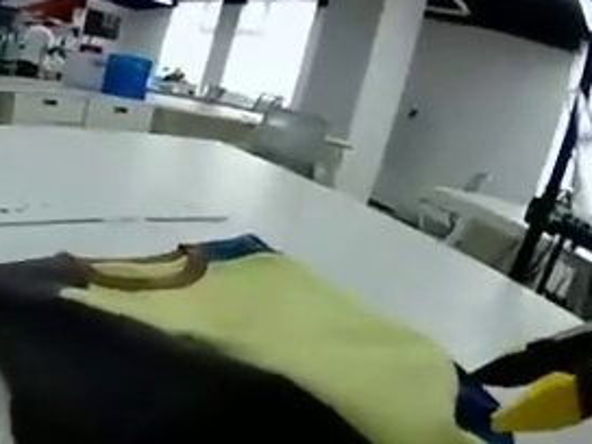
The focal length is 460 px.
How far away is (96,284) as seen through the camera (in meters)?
0.30

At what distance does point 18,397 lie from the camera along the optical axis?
0.15 metres

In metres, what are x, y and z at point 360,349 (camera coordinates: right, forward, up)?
(0.031, 0.208, -0.059)

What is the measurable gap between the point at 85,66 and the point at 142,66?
0.42m

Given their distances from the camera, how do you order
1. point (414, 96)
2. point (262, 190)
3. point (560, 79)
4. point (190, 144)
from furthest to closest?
point (414, 96), point (560, 79), point (190, 144), point (262, 190)

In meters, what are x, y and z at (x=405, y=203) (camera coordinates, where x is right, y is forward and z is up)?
(1.336, 5.496, 0.248)

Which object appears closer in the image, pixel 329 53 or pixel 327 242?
pixel 327 242

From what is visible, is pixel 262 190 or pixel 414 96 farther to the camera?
pixel 414 96

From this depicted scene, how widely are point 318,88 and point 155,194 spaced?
4402 mm

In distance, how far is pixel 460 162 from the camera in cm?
509.9

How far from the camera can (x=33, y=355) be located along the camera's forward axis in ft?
0.58

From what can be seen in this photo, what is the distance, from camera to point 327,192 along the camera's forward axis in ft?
3.20

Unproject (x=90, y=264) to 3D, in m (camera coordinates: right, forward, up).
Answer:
(-0.153, 0.318, -0.029)

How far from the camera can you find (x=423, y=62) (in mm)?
5361

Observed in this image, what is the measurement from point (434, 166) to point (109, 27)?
13.512 ft

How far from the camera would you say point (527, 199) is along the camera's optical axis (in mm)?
4593

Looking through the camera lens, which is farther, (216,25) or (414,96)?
(216,25)

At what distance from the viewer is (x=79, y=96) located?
2.14m

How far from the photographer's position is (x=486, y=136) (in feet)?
16.10

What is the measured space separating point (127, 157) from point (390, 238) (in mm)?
473

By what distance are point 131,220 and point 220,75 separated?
638.8 cm

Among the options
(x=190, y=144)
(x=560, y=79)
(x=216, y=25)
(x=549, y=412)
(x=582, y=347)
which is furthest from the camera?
(x=216, y=25)

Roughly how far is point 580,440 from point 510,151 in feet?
16.54
